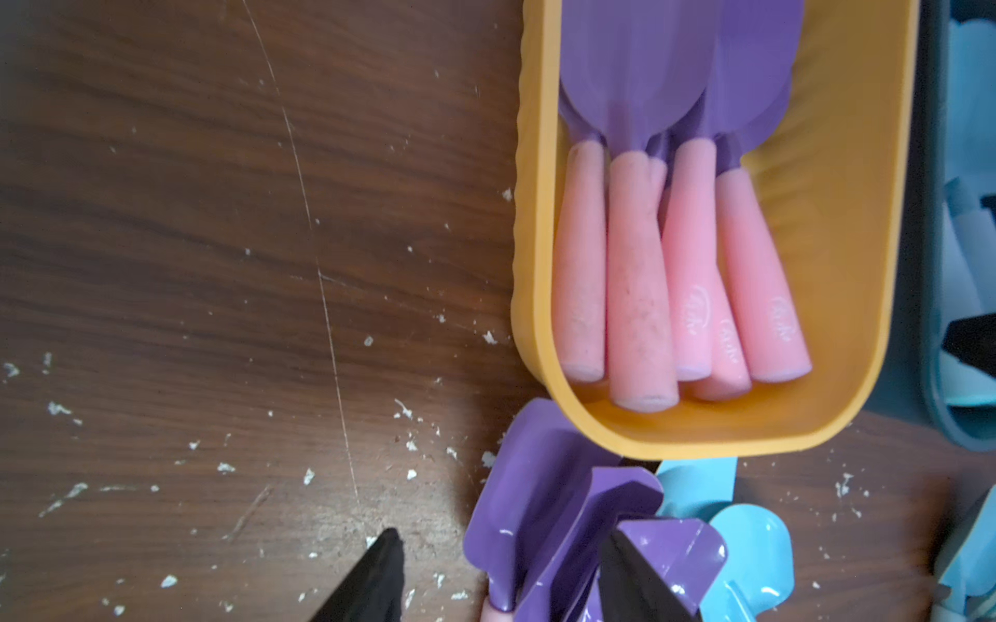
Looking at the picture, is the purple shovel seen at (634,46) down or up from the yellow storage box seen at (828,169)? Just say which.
up
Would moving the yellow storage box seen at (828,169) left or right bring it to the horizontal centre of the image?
left
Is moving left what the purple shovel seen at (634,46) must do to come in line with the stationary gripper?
Yes.
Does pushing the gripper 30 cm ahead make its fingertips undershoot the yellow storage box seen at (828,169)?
No.
